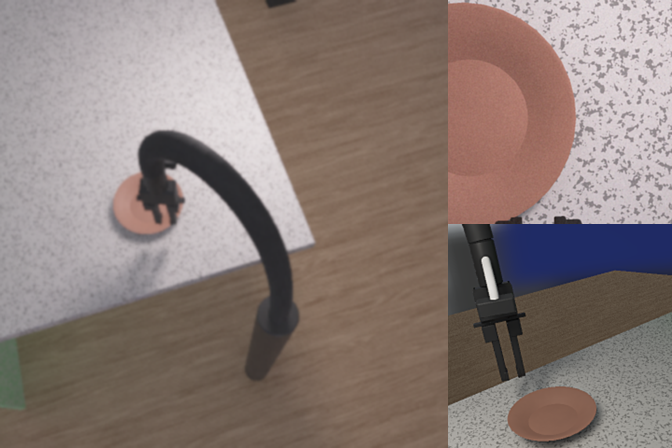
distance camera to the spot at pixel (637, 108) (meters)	0.221
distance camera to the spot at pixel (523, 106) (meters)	0.212
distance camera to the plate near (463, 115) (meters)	0.209
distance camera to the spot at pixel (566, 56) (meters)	0.220
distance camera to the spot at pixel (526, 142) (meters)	0.209
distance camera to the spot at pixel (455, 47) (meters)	0.207
